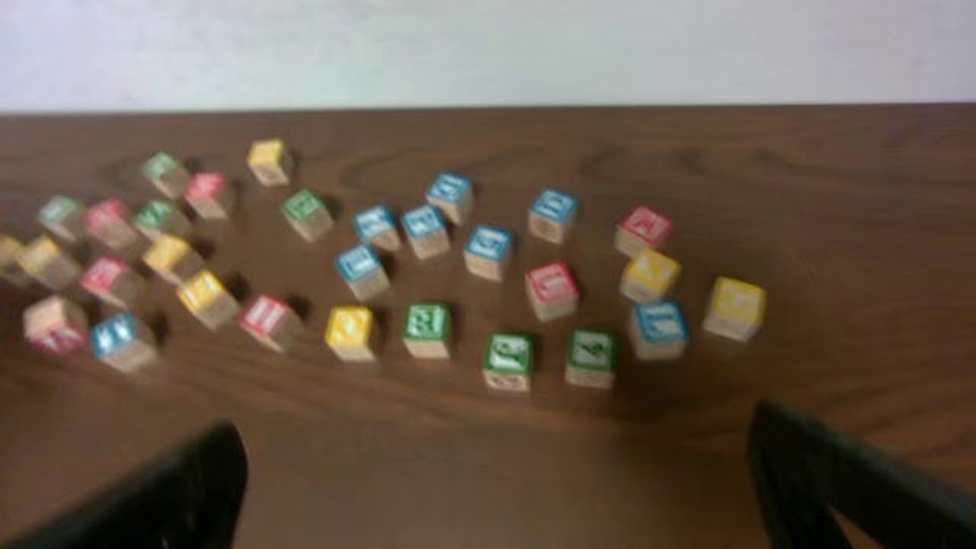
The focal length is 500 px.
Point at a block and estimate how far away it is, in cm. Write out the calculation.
Position in the image: (490, 241)
Edge pixels: (480, 274), (495, 228)
Size in pixels = √((495 − 480)² + (274 − 228)²) = 48 px
Actual size ≈ 4.0 cm
Distance = focal length × actual size ÷ size in pixels = 500 × 4.0 ÷ 48 = 41.7 cm
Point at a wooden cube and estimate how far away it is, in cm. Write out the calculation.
Position in the image: (208, 299)
Edge pixels: (189, 279), (227, 321)
Size in pixels = √((227 − 189)² + (321 − 279)²) = 57 px
Actual size ≈ 4.6 cm
Distance = focal length × actual size ÷ size in pixels = 500 × 4.6 ÷ 57 = 40.4 cm
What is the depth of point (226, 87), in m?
0.57
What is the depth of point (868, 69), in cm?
46.3
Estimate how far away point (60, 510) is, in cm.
35.0
